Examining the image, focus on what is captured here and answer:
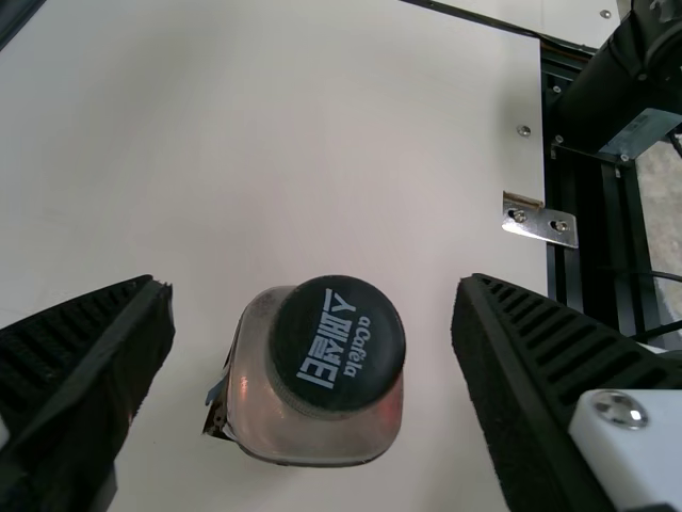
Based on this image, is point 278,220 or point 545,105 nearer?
point 278,220

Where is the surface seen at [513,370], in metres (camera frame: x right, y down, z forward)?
(0.034, 0.024, 0.082)

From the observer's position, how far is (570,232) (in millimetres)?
358

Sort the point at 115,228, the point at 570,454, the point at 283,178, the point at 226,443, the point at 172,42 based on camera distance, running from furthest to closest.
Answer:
the point at 172,42
the point at 283,178
the point at 115,228
the point at 226,443
the point at 570,454

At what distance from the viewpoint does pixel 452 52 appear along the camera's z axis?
426mm

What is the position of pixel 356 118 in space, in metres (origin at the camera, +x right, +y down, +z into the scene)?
(0.013, -0.115, 0.365)

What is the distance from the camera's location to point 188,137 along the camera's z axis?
1.069 feet

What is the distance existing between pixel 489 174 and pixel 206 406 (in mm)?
292

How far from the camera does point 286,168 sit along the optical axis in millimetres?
331

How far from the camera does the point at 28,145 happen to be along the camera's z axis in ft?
0.979

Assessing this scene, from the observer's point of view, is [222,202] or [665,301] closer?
[222,202]

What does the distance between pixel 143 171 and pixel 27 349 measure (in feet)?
0.828

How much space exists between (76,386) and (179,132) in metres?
0.289

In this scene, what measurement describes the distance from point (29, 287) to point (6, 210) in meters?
0.060

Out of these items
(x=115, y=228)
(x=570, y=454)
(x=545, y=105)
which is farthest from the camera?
(x=545, y=105)

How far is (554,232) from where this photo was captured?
13.96 inches

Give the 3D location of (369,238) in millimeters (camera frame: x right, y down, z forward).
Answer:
(21, -8, 318)

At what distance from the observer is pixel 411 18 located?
43.7cm

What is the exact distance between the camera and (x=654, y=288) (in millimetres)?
348

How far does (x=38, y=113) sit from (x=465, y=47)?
0.395 meters

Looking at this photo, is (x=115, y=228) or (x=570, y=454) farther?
(x=115, y=228)

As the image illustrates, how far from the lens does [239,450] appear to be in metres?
0.243

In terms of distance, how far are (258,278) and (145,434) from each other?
115 mm
